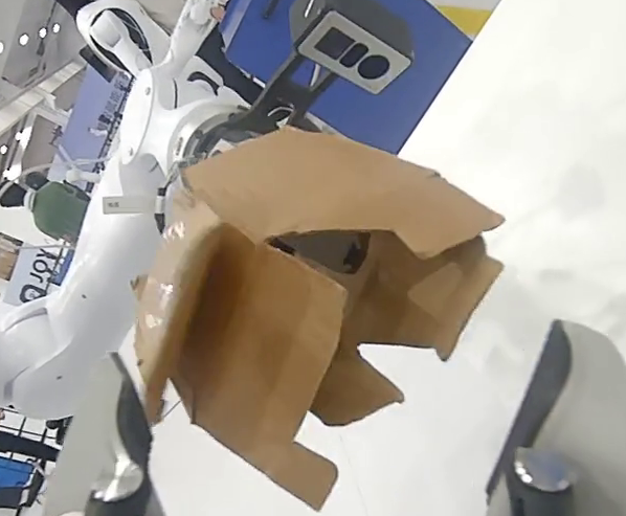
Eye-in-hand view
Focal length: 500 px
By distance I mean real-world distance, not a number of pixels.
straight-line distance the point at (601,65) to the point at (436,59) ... 1090 millimetres
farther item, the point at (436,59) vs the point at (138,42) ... the point at (138,42)
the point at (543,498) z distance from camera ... 72 millimetres
